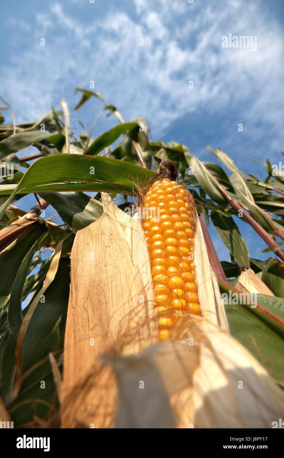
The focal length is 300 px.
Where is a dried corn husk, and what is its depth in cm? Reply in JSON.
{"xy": [104, 312], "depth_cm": 22.7}
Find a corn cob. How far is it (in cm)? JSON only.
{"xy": [171, 251], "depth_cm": 27.4}
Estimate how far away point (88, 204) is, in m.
0.379
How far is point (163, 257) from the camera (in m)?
0.272
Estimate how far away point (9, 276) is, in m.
0.366
